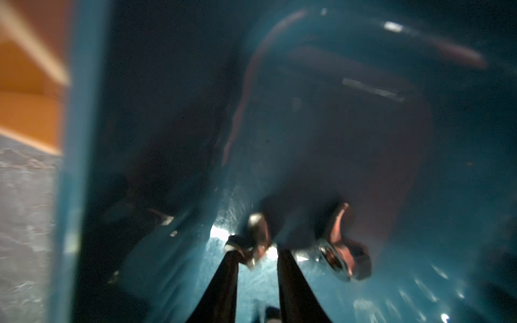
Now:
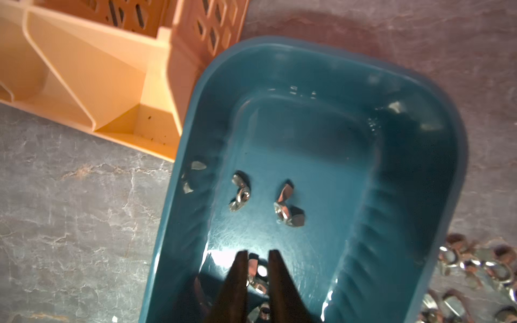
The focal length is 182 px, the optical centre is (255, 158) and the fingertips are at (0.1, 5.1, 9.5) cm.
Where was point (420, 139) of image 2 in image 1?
out of view
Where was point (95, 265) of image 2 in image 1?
[22, 305]
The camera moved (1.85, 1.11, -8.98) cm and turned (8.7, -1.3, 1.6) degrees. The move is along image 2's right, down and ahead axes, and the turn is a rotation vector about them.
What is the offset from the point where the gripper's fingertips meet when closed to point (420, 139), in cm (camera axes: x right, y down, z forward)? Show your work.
Same point in image 1: out of view, so can't triangulate
Estimated depth ≈ 12.2 cm
Right of the camera = (x − centre x) × depth ÷ focal length = (420 − 255) × 12.2 ÷ 182 = 11.1 cm
Down from the camera = (y − centre y) × depth ÷ focal length = (139 − 158) × 12.2 ÷ 182 = -1.3 cm
From the fingertips = (right, down, depth) − fingertips = (11.1, -1.3, 12.2) − (0.1, 5.1, 9.5) = (11.0, -6.4, 2.7) cm
Would closing now pinch that exact spot? no
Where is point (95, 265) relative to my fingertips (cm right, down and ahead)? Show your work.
Same point in image 1: (22, 305)
Lens distortion: small
With the camera's turn undone = (22, 305) rotated by (-8.7, 1.3, -1.6) degrees = (3, 359)
Disparity in y = 359 − 265 = 94 px
Pixels from centre = 359 − 158 = 201 px
Depth = (focal length × move down − pixels from centre × move ahead) ÷ disparity = (182 × 1.11 − 201 × (-8.98)) ÷ 94 = (202.02 − (-1804.98)) ÷ 94 = 2007 ÷ 94 = 21.4 cm
Right of the camera ≈ -18.9 cm
Down from the camera ≈ 11.8 cm
From the fingertips = (right, down, depth) − fingertips = (-18.9, 11.8, 21.4) − (0.1, 5.1, 9.5) = (-19.0, 6.7, 11.9) cm
Would closing now pinch that exact spot? no
